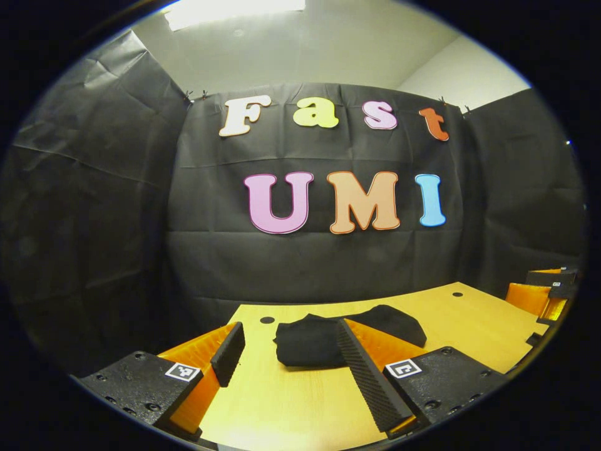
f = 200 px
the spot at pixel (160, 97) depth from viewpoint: 57.2 cm
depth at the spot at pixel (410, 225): 80.5 cm
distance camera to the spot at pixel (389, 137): 82.2 cm
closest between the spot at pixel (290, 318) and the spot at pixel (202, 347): the spot at pixel (202, 347)
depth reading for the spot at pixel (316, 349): 42.2 cm
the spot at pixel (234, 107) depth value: 88.2 cm
